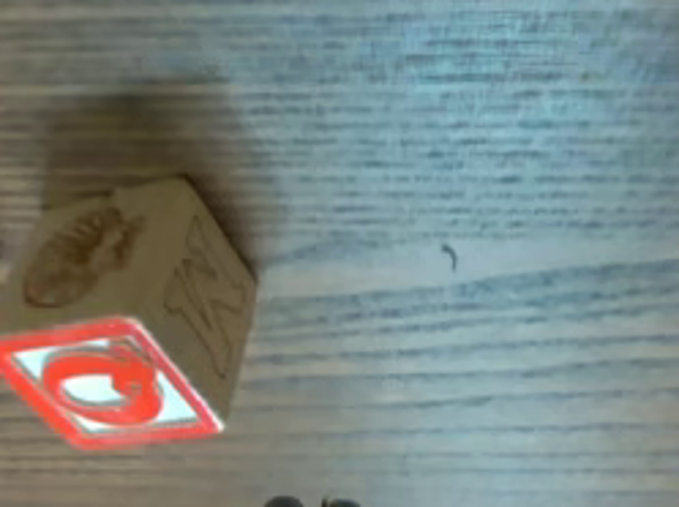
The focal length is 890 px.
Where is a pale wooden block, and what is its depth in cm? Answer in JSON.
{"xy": [126, 306], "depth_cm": 12.5}
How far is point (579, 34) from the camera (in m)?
0.116
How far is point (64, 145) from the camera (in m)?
0.143
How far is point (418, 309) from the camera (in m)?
0.160
